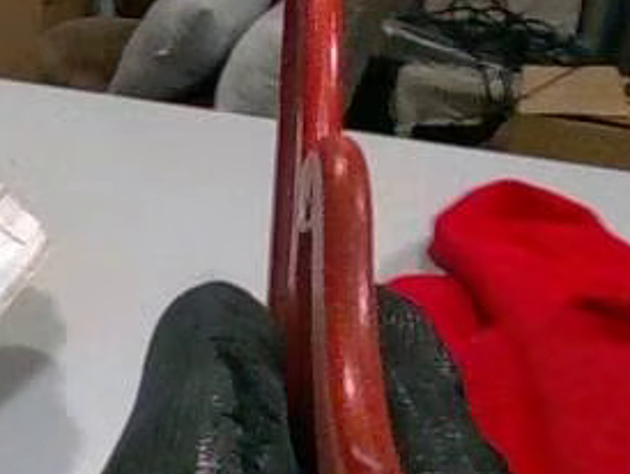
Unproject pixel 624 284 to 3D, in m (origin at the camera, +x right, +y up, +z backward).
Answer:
(0.144, -0.023, -0.460)

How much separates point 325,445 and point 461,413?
0.042ft

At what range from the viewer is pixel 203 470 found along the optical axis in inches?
2.50

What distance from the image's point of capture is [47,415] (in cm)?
37.1

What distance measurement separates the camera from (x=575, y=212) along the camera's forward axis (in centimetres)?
53.8

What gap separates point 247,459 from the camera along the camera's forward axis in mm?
65

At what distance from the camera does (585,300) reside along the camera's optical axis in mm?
432

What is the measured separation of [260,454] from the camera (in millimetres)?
66

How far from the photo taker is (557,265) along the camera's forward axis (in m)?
0.475

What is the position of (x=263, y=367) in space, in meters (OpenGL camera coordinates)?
(-0.004, -0.011, -0.078)

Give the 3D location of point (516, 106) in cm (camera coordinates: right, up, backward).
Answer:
(28.7, 18.8, -140.3)

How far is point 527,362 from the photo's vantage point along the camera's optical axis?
37.8cm

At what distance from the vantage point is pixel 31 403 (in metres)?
0.375
